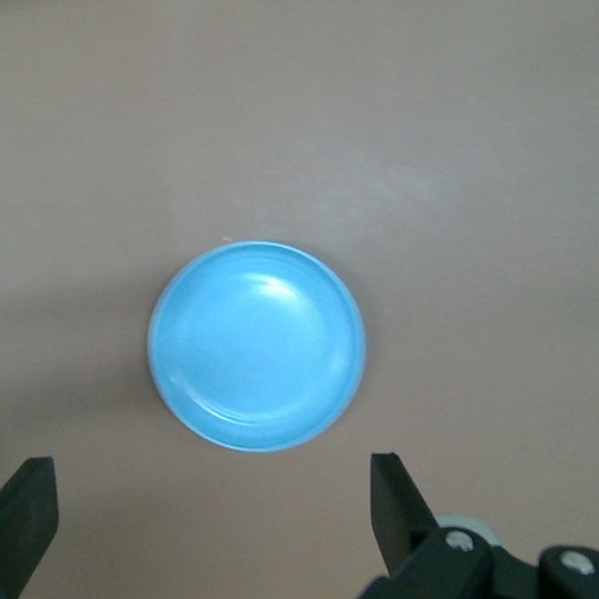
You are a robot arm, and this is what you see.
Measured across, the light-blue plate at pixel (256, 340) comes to 20 centimeters.
